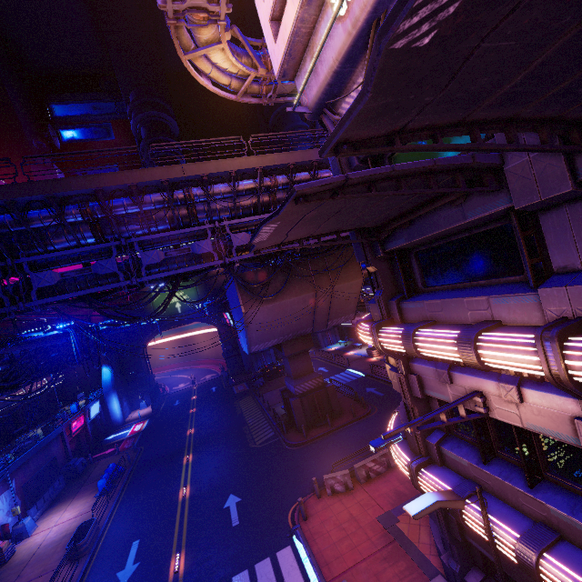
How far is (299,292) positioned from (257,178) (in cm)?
855

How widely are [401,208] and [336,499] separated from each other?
612 inches

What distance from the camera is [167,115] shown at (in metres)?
49.0

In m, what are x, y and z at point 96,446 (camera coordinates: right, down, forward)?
(-22.96, 18.44, 34.41)

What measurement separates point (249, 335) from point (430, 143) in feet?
58.3

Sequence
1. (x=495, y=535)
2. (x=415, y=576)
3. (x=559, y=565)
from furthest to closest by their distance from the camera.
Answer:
(x=415, y=576), (x=495, y=535), (x=559, y=565)

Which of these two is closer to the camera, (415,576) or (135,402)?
(415,576)

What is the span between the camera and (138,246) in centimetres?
1577

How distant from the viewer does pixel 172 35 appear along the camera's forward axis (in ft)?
42.4

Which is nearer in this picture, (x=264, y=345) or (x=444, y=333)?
(x=444, y=333)

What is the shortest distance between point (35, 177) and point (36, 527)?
45.7m

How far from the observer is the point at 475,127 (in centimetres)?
353

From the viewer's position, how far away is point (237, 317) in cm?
2394

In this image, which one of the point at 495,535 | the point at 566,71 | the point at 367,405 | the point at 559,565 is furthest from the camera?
the point at 367,405

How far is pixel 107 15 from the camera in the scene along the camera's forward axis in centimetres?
4775

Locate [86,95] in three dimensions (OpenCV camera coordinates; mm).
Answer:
(-39551, -37965, 56375)

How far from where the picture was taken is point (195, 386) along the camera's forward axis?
51875 millimetres

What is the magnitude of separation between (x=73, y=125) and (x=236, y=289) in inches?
2367

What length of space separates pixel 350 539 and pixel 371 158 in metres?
15.7

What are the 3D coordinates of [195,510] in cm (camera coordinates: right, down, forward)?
(-597, 1366, 1809)

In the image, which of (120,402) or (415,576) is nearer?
(415,576)

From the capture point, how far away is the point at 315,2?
7180 mm

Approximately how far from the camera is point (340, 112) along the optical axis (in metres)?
9.12
